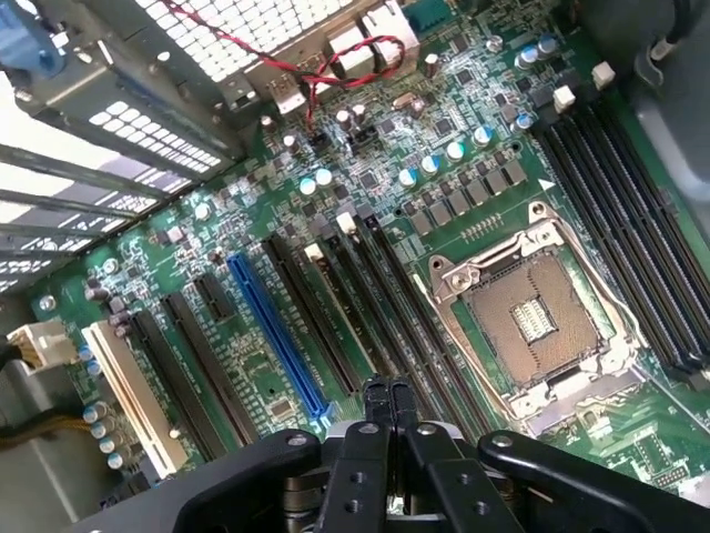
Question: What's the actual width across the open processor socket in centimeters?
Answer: Best guess: 7.6 centimetres.

